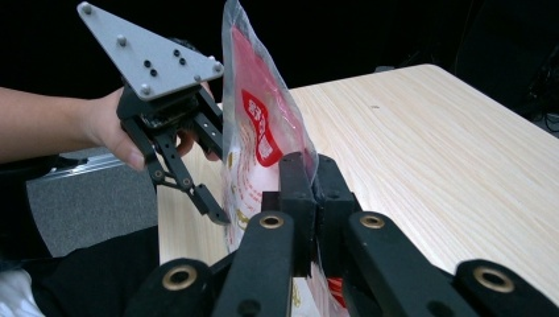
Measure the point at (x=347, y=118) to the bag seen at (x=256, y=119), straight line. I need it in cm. 37.4 cm
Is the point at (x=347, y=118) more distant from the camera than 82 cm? no
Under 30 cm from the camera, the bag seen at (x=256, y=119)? yes
